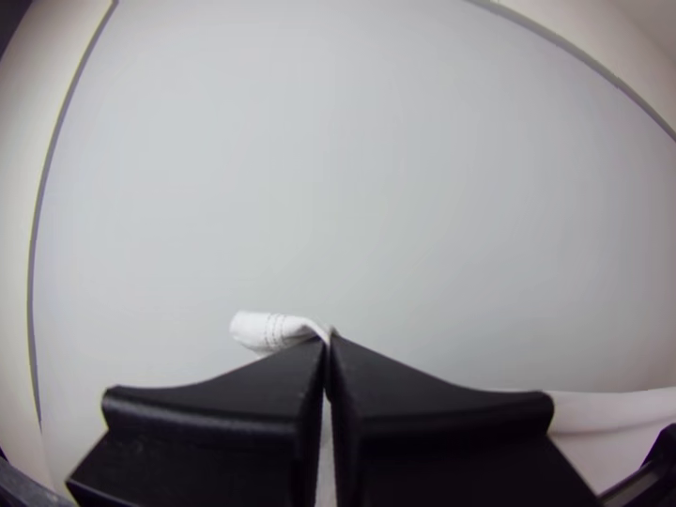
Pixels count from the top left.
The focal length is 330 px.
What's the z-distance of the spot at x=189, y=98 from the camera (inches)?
16.7 in.
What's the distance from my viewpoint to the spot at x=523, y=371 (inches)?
17.0 in.
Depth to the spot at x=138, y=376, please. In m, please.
0.431 m.
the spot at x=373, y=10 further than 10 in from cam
Yes.
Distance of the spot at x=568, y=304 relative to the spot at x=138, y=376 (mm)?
715 mm.
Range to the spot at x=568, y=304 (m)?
0.431 m.
